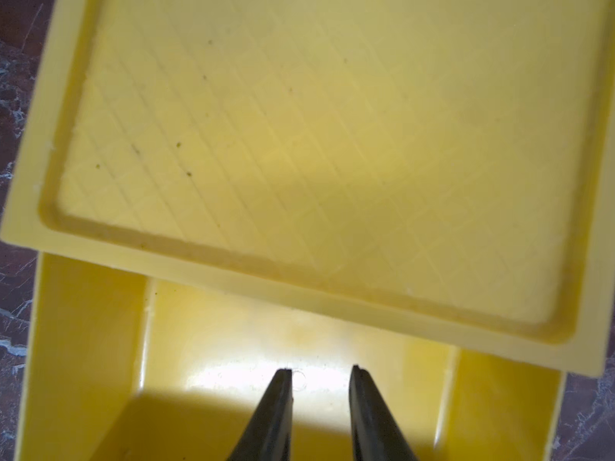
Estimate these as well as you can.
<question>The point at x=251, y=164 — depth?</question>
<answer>roughly 8.3 centimeters</answer>
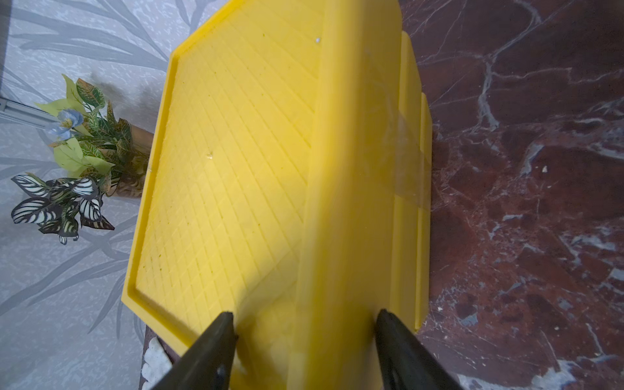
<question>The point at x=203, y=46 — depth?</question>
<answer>roughly 16.6 centimeters</answer>
